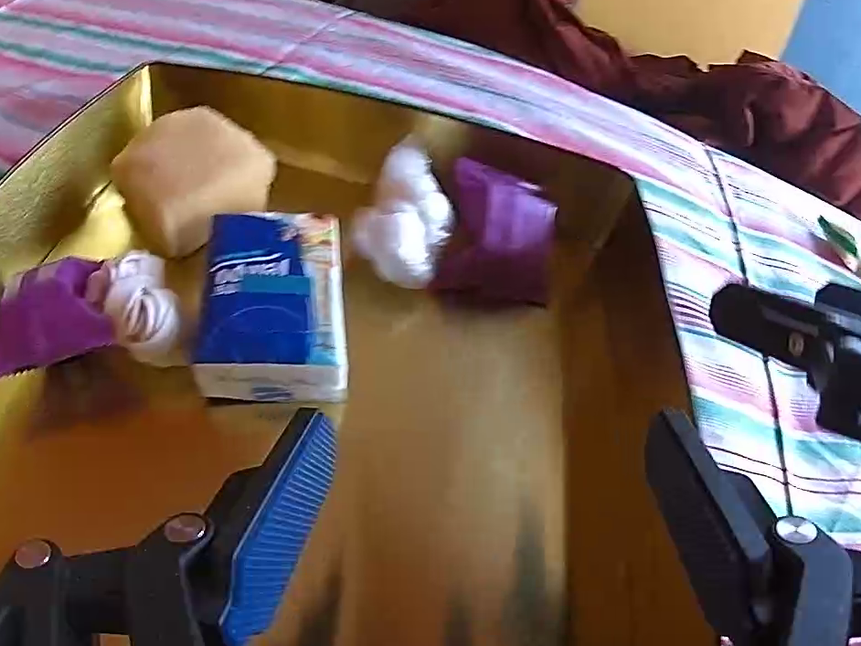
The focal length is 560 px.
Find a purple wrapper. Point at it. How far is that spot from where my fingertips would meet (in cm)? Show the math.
Where the fingertips would meet: pixel (487, 410), depth ≈ 13.1 cm
Purple wrapper: pixel (498, 255), depth ≈ 24.5 cm
Forward = object depth − fingertip depth = 24.5 − 13.1 = 11.4 cm
Right of the fingertips ≈ 0.5 cm
Down from the fingertips ≈ -3.8 cm
Total distance = √(forward² + right² + down²) = √(11.4² + 0.5² + (-3.8)²) = 12.0 cm
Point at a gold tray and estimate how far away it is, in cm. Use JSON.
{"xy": [488, 626], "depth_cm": 15.9}
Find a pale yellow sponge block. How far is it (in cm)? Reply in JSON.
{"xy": [193, 164], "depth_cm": 21.2}
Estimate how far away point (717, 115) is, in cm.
66.0
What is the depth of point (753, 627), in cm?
6.0
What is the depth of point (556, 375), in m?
0.24
